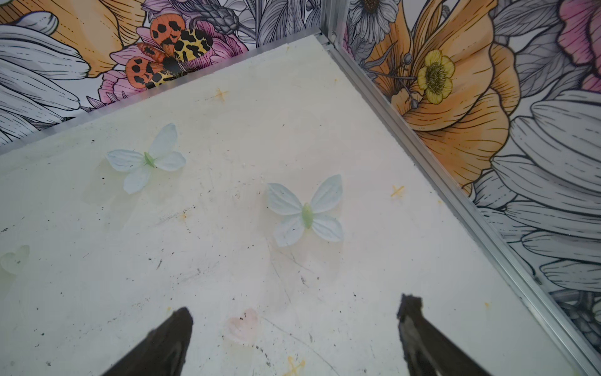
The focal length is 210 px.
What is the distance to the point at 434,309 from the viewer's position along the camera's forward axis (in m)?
0.231

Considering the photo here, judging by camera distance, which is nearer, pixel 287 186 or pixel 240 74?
pixel 287 186

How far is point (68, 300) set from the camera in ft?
0.796

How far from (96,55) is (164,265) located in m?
0.307

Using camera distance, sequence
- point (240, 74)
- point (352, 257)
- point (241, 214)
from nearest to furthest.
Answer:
point (352, 257), point (241, 214), point (240, 74)

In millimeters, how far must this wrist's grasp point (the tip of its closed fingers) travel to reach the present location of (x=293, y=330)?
157

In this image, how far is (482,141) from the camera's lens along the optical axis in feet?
0.893

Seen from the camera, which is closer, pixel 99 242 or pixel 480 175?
pixel 99 242

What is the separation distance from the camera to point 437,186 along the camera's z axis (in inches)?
11.10

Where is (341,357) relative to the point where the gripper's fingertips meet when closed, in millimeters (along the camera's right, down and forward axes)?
(50, 105, 123)

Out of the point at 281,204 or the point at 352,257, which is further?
the point at 281,204

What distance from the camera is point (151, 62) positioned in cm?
34.8

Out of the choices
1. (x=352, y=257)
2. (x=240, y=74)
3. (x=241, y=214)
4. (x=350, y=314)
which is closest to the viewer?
(x=350, y=314)

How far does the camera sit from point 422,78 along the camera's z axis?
1.026 ft

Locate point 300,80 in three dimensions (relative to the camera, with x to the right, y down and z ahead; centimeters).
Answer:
(1.0, -18.0, 35.0)

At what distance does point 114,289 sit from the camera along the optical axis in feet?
0.806

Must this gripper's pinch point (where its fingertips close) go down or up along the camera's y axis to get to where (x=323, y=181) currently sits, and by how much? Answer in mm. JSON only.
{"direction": "up", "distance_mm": 69}

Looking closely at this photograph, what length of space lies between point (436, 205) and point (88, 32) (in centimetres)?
51.2

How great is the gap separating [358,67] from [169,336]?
48.4 centimetres

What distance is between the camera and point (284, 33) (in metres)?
0.410

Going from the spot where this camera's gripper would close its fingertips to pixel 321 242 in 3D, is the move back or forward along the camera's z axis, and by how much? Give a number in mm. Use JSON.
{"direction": "forward", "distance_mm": 164}

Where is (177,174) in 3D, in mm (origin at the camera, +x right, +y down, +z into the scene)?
(-165, -29, 296)

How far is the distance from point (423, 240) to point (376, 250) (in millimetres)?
59

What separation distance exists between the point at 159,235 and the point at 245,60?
0.302 m

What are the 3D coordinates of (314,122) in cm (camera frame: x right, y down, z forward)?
(3.0, -10.6, 32.1)

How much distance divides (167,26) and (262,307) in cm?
40.0

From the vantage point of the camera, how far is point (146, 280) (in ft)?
0.813
